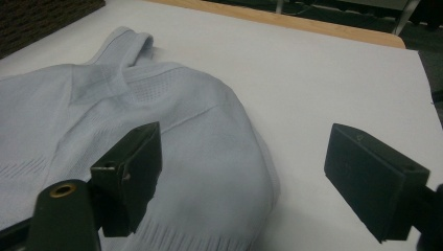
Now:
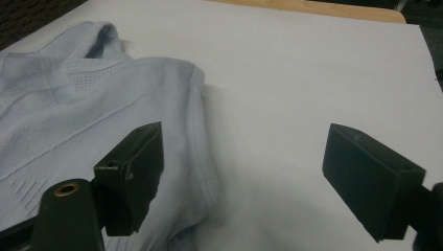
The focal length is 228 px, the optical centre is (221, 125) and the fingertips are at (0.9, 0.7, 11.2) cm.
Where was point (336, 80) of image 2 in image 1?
[341, 96]
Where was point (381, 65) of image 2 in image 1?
[383, 86]
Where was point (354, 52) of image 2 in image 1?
[358, 73]
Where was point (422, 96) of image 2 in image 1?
[420, 117]
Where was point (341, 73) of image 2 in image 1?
[345, 91]
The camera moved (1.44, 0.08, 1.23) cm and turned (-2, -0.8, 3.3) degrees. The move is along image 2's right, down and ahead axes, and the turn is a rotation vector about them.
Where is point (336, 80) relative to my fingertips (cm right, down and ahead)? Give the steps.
Same point in image 1: (341, 96)
Lens distortion: small
Without the rotation = (341, 96) rotated by (2, 0.8, -3.3) degrees = (344, 81)
Shift in x = 344 − 336 = 8 px, too small to triangulate
Depth by eye ≈ 25.6 cm
Right of the camera ≈ 13.1 cm
Down from the camera ≈ -5.1 cm
Offset = (right, down, depth) − fingertips = (13.1, -5.1, 25.6) − (0.9, 0.7, 11.2) = (12.2, -5.8, 14.4) cm
Would the fingertips close on that exact spot? no
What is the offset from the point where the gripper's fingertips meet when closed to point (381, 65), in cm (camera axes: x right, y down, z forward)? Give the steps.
Same point in image 1: (383, 86)
Lens distortion: small
Without the rotation = (383, 86) rotated by (2, 0.8, -3.3) degrees = (386, 68)
Shift in x = 386 − 381 = 5 px, too small to triangulate
Depth by eye ≈ 26.8 cm
Right of the camera ≈ 19.1 cm
Down from the camera ≈ -7.1 cm
Offset = (right, down, depth) − fingertips = (19.1, -7.1, 26.8) − (0.9, 0.7, 11.2) = (18.2, -7.8, 15.6) cm
Would the fingertips close on that exact spot? no
